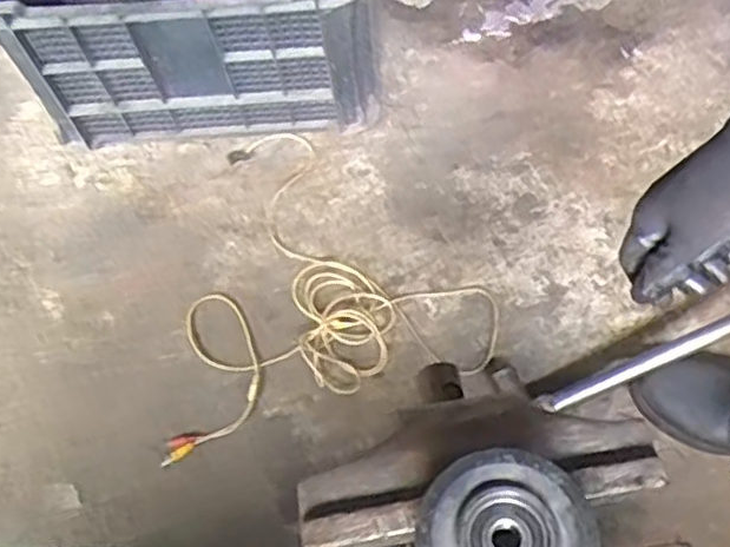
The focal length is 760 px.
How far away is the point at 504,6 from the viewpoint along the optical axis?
4.402ft

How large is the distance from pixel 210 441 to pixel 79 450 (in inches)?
6.79

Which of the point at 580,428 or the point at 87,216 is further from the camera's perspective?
the point at 87,216

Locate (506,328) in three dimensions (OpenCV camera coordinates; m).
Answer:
(0.200, 0.077, 1.063)

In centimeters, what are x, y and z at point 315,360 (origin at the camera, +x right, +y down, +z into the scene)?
(-6.8, 11.9, 105.4)

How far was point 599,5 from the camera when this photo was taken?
132.7 cm

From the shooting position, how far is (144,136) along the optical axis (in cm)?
123.1

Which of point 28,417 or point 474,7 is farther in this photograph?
point 474,7

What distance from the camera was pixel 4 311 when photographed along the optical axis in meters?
1.136

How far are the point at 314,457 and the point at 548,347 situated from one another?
1.166 feet

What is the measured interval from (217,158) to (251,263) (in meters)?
0.204

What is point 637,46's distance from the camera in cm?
127.5

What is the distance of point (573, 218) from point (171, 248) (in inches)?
24.04

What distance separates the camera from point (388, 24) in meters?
1.315

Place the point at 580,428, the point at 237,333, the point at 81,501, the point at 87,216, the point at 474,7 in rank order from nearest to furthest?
1. the point at 580,428
2. the point at 81,501
3. the point at 237,333
4. the point at 87,216
5. the point at 474,7

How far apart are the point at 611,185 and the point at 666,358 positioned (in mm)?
317

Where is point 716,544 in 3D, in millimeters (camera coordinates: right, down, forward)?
(428, 330, 902)

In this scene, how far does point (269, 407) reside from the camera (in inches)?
41.01

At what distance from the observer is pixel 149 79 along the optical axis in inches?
44.09

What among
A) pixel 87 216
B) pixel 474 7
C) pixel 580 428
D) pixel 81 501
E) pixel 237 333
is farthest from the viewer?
pixel 474 7

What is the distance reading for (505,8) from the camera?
134.0 centimetres

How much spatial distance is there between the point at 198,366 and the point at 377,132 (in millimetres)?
466

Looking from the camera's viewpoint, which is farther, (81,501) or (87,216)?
(87,216)
